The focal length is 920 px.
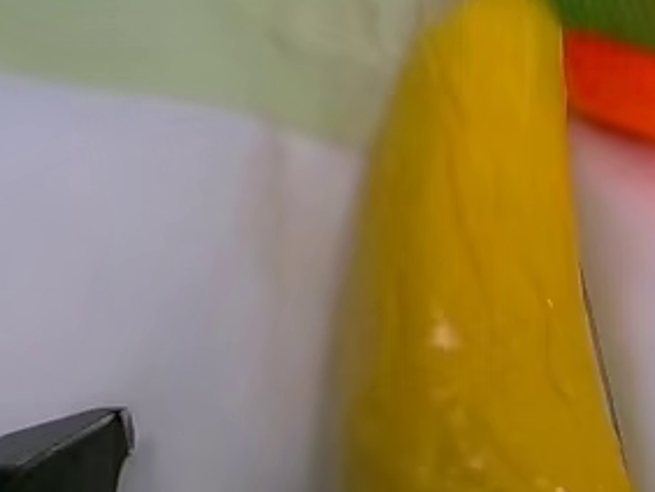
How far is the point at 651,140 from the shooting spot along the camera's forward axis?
5.80 inches

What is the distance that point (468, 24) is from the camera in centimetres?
11.2

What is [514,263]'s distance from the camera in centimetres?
9.4

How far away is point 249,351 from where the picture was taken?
11.5 cm

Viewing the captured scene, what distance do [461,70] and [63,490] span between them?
0.211 feet

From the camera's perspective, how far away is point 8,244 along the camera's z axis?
0.392 feet

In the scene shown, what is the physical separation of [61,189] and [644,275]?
84mm

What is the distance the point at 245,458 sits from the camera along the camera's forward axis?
107 millimetres

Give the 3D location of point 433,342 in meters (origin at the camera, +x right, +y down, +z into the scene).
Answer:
(0.010, 0.010, 0.090)

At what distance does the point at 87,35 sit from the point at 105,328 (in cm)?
5.6

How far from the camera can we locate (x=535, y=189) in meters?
0.102

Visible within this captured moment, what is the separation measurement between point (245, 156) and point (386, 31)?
0.039m

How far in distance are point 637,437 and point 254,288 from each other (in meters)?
0.054

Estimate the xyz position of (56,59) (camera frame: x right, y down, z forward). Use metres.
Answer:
(-0.041, -0.028, 0.144)

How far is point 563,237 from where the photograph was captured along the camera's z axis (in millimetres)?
101

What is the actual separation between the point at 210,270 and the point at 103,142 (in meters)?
0.025

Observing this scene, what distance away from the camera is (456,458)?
0.080m

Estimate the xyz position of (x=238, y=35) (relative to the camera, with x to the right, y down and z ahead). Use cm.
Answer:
(-1.4, -3.4, 15.4)
